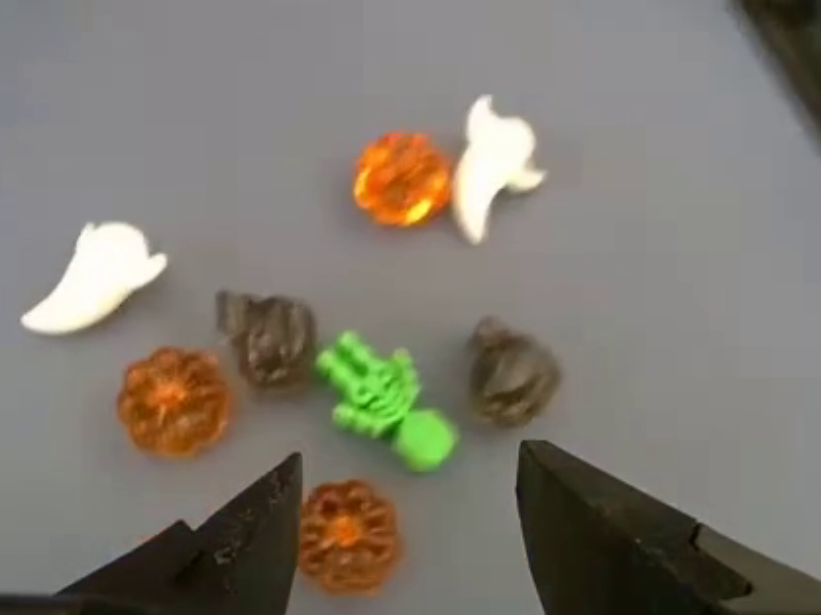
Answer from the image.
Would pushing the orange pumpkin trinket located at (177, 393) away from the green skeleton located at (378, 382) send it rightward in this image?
No
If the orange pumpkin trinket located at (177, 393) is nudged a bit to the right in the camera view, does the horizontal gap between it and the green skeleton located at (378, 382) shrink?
Yes
